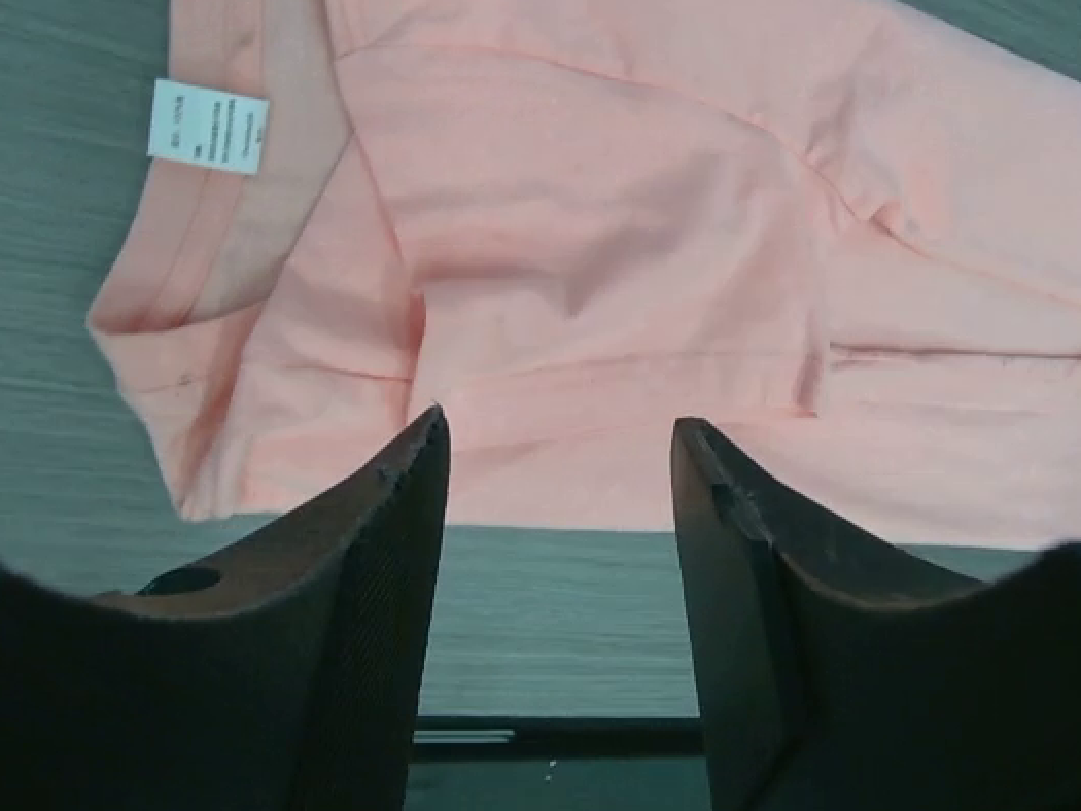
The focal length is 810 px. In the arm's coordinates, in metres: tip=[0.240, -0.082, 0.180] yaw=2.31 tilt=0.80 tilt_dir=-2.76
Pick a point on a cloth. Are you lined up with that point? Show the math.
Cloth: at (612, 173)
Spot straight below the gripper: (418, 320)
Gap right in the picture ≈ 0.077 m
Gap up in the picture ≈ 0.055 m
Picture right, in the arm's axes = (cos(yaw), sin(yaw)) = (cos(2.31), sin(2.31)) = (-0.674, 0.739)
Picture up, in the arm's axes = (-sin(yaw), cos(yaw)) = (-0.739, -0.674)
Move = gap right × picture right + gap up × picture up = 0.077 × (-0.674, 0.739) + 0.055 × (-0.739, -0.674) = (-0.093, 0.020) m
New position = tip + move = (0.240, -0.082) + (-0.093, 0.020) = (0.147, -0.062) m
Distance to move = √((-0.093)² + 0.020²) = 0.095 m
Lined up (within 0.02 m)? 0.095 ≥ 0.02, so no
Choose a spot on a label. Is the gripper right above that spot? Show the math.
Label: at (204, 126)
Spot straight below the gripper: (418, 320)
Gap right in the picture ≈ -0.069 m
Gap up in the picture ≈ 0.068 m
Picture right, in the arm's axes = (cos(yaw), sin(yaw)) = (cos(2.31), sin(2.31)) = (-0.674, 0.739)
Picture up, in the arm's axes = (-sin(yaw), cos(yaw)) = (-0.739, -0.674)
Move = gap right × picture right + gap up × picture up = -0.069 × (-0.674, 0.739) + 0.068 × (-0.739, -0.674) = (-0.004, -0.097) m
New position = tip + move = (0.240, -0.082) + (-0.004, -0.097) = (0.236, -0.179) m
Distance to move = √((-0.004)² + (-0.097)²) = 0.097 m
Lined up (within 0.02 m)? 0.097 ≥ 0.02, so no
